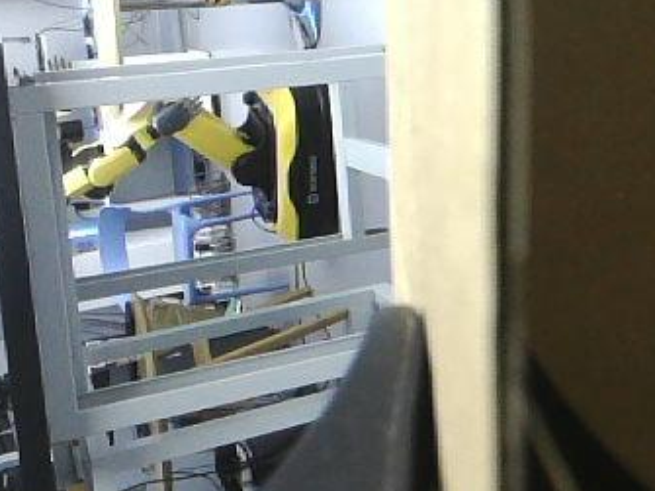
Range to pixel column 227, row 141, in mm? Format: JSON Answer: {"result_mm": 3530}
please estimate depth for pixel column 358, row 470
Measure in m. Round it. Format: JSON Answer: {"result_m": 0.08}
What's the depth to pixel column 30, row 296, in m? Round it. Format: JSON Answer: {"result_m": 1.65}
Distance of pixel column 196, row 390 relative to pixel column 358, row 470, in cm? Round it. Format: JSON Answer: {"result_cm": 227}
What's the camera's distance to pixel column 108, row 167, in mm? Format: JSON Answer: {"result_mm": 3433}
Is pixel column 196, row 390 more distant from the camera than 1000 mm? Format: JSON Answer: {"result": true}
